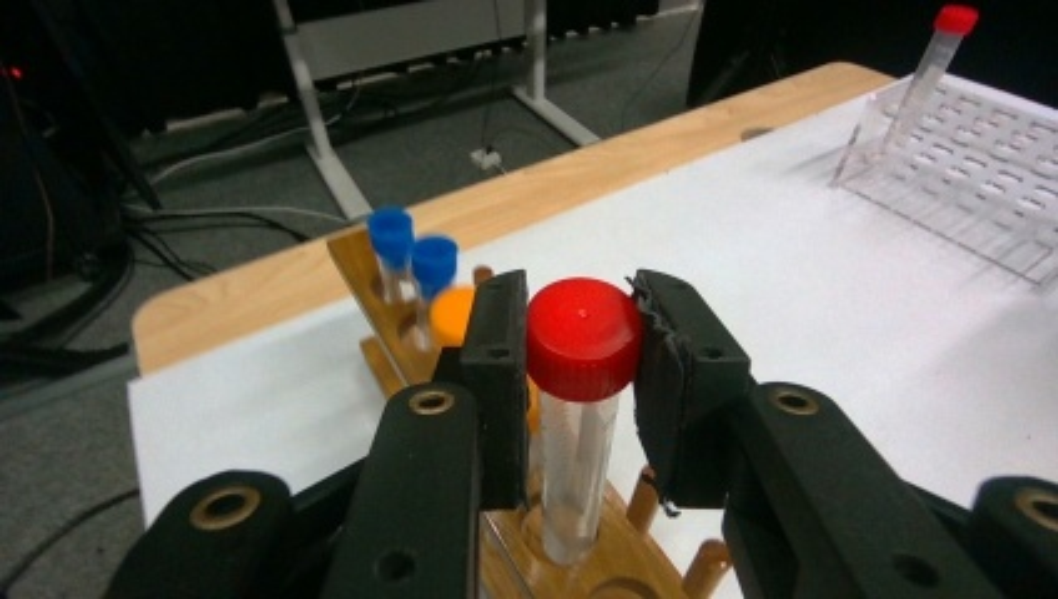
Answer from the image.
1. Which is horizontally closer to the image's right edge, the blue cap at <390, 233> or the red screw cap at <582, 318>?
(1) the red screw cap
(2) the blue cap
(1) the red screw cap
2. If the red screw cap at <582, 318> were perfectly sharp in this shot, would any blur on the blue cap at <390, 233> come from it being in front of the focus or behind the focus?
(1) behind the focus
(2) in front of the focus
(1) behind the focus
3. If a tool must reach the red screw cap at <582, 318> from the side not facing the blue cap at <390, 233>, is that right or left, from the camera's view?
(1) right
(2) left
(1) right
